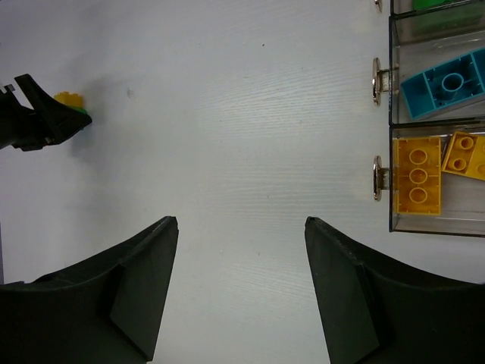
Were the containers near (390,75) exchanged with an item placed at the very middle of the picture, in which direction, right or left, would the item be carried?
right
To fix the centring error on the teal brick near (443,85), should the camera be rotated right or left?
right
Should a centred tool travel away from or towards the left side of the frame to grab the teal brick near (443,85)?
away from
